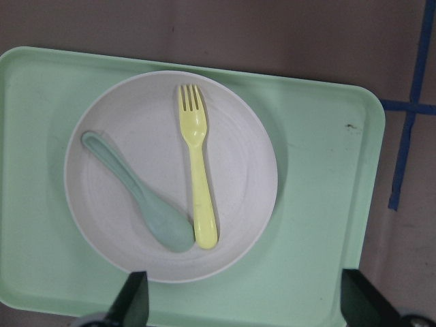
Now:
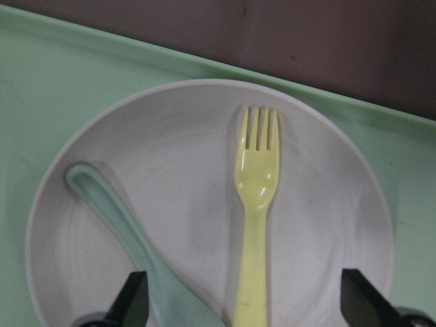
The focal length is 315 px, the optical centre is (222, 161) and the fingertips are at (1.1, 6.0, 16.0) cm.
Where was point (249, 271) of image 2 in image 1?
[197, 184]
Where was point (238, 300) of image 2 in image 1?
[194, 204]
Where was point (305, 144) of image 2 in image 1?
[218, 103]
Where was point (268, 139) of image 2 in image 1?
[195, 103]
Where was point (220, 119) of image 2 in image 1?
[166, 95]
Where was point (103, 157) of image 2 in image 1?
[101, 127]
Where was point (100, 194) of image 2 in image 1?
[103, 150]
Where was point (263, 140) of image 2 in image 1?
[193, 104]
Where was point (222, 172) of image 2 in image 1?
[173, 127]
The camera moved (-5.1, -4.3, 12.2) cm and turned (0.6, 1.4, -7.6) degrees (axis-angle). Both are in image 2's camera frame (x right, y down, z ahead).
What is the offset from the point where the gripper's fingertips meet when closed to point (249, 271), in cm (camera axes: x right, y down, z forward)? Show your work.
In image 1: (197, 184)
Lens distortion: small
With the camera's turn undone = (197, 184) rotated by (-0.6, -1.4, 7.6) degrees = (186, 183)
Shift in y = 183 − 271 = -88 px
Pixels from centre = 183 − 161 = 22 px
Depth = (focal length × move down − pixels from centre × move ahead) ÷ shift = (315 × (-4.3) − 22 × 12.2) ÷ (-88) = (-1354.5 − 268.4) ÷ (-88) = -1622.9 ÷ (-88) = 18.4 cm
Right of the camera = (x − centre x) × depth ÷ focal length = (249 − 222) × 18.4 ÷ 315 = 1.6 cm
Down from the camera = (y − centre y) × depth ÷ focal length = (271 − 161) × 18.4 ÷ 315 = 6.4 cm
Offset = (right, down, depth) − fingertips = (1.6, 6.4, 18.4) − (1.1, 6.0, 16.0) = (0.5, 0.4, 2.4) cm
Between the fingers? no
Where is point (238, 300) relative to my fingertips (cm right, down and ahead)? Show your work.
In image 1: (194, 204)
Lens distortion: small
With the camera's turn undone = (194, 204) rotated by (-0.6, -1.4, 7.6) degrees = (181, 203)
Shift in y = 203 − 300 = -97 px
Pixels from centre = 203 − 161 = 42 px
Depth = (focal length × move down − pixels from centre × move ahead) ÷ shift = (315 × (-4.3) − 42 × 12.2) ÷ (-97) = (-1354.5 − 512.4) ÷ (-97) = -1866.9 ÷ (-97) = 19.2 cm
Right of the camera = (x − centre x) × depth ÷ focal length = (238 − 222) × 19.2 ÷ 315 = 1.0 cm
Down from the camera = (y − centre y) × depth ÷ focal length = (300 − 161) × 19.2 ÷ 315 = 8.5 cm
Offset = (right, down, depth) − fingertips = (1.0, 8.5, 19.2) − (1.1, 6.0, 16.0) = (-0.1, 2.5, 3.2) cm
Between the fingers? no
